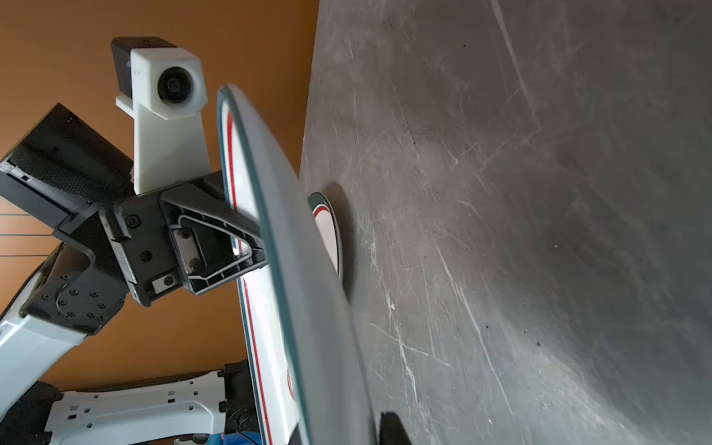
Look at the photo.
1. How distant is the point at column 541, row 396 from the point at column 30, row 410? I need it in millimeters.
520 millimeters
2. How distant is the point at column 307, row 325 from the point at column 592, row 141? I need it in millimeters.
184 millimeters
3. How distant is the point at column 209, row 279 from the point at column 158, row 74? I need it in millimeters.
111 millimeters
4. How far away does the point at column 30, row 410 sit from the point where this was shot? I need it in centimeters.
36.9 centimeters
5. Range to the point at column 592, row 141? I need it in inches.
7.1 inches
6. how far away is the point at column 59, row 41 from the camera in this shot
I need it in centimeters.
49.5 centimeters
